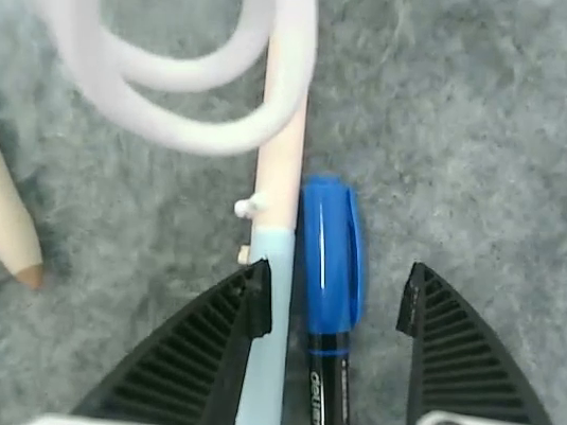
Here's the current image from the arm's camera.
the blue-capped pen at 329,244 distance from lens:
5.0in
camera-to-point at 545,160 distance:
5.5in
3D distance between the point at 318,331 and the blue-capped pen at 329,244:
0.9in
